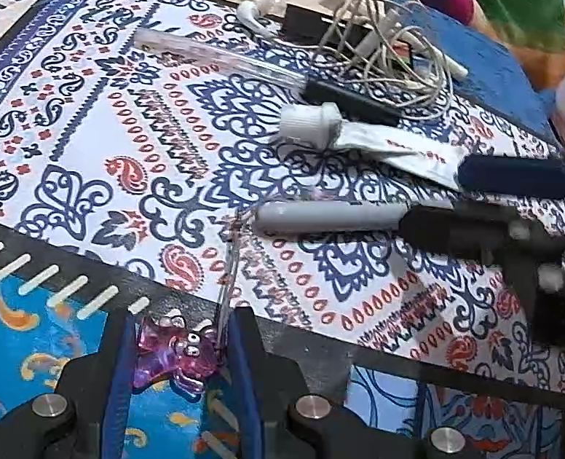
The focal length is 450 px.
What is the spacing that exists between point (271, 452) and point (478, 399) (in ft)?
0.362

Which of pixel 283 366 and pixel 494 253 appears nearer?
pixel 283 366

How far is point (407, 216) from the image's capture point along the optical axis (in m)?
0.158

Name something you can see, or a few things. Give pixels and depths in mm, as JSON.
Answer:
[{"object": "little purple charm", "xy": [174, 356], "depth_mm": 123}]

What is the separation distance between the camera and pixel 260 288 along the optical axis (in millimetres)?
143

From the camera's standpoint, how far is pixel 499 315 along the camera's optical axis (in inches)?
6.74

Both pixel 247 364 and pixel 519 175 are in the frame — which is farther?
pixel 519 175

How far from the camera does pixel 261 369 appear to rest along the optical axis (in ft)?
0.307

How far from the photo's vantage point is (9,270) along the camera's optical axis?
0.385ft

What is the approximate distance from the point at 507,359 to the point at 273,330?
0.334 ft

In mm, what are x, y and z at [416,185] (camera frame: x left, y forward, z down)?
(-60, 193, -19)

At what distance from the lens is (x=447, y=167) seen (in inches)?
7.86

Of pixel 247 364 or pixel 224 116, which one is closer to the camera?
pixel 247 364

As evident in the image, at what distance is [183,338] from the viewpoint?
0.126 metres

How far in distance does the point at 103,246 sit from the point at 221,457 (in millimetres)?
74

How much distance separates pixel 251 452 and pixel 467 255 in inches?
3.92

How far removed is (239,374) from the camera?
95 mm

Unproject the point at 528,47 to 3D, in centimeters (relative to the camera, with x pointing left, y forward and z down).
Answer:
(-25.9, 37.8, -17.3)
